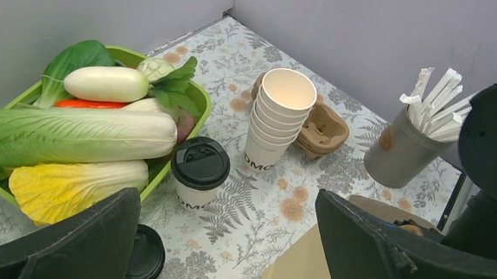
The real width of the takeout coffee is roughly 9 cm.
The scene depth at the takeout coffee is 50 cm.
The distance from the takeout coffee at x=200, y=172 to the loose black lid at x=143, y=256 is 15 cm.
